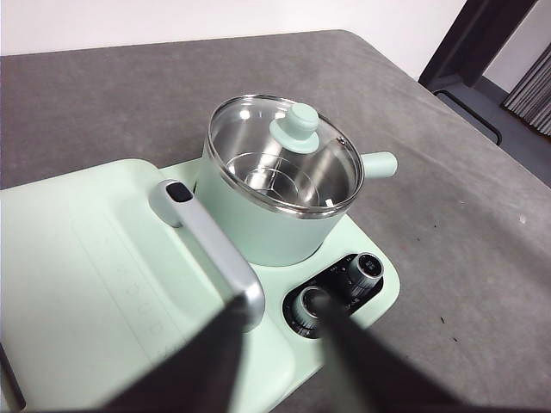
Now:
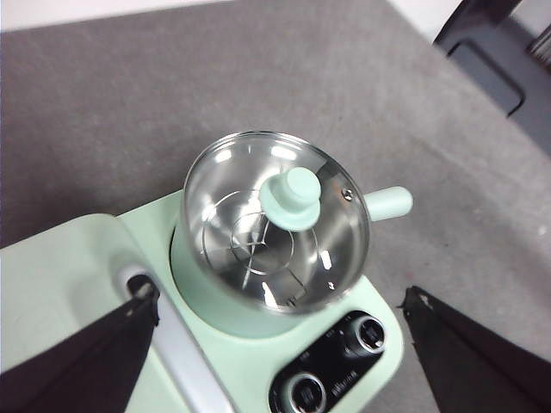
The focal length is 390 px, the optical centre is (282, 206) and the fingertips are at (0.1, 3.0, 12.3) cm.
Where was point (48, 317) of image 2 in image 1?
[98, 221]
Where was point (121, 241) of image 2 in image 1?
[156, 176]
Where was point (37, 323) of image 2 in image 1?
[89, 224]
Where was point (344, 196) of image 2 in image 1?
[339, 141]
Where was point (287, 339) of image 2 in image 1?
[296, 269]
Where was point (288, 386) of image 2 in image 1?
[299, 296]
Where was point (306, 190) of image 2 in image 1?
[308, 115]
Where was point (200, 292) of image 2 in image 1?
[223, 209]
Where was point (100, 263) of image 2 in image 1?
[139, 189]
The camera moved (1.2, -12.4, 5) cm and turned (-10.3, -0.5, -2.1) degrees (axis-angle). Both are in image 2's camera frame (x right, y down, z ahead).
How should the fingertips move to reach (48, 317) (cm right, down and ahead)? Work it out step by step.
In image 1: (98, 221)
Lens distortion: small
Corrected for the turn = (98, 221) rotated by (10.3, 0.5, 2.1) degrees = (101, 144)
Parallax in y = 144 - 317 = -173 px
Pixels from centre = 144 - 206 = -62 px
Depth = (focal length * move down - pixels from centre * move ahead) / parallax = (390 * (-12.4) - (-62) * 5) / (-173) = (-4836 - (-310)) / (-173) = -4526 / (-173) = 26.2 cm
Right of the camera = (x - centre x) * depth / focal length = (48 - 282) * 26.2 / 390 = -15.7 cm
Down from the camera = (y - centre y) * depth / focal length = (317 - 206) * 26.2 / 390 = 7.5 cm
Offset = (right, down, depth) - fingertips = (-15.7, 7.5, 26.2) - (0.1, 3.0, 12.3) = (-15.8, 4.5, 13.9) cm
Would the fingertips close on that exact spot? no
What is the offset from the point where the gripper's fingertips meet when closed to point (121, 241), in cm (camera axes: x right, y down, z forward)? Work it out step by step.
In image 1: (156, 176)
Lens distortion: small
Corrected for the turn = (156, 176) rotated by (10.3, 0.5, 2.1) degrees = (158, 99)
Parallax in y = 99 - 241 = -142 px
Pixels from centre = 99 - 206 = -107 px
Depth = (focal length * move down - pixels from centre * move ahead) / parallax = (390 * (-12.4) - (-107) * 5) / (-142) = (-4836 - (-535)) / (-142) = -4301 / (-142) = 30.3 cm
Right of the camera = (x - centre x) * depth / focal length = (121 - 282) * 30.3 / 390 = -12.5 cm
Down from the camera = (y - centre y) * depth / focal length = (241 - 206) * 30.3 / 390 = 2.7 cm
Offset = (right, down, depth) - fingertips = (-12.5, 2.7, 30.3) - (0.1, 3.0, 12.3) = (-12.6, -0.3, 18.0) cm
Would the fingertips close on that exact spot? no
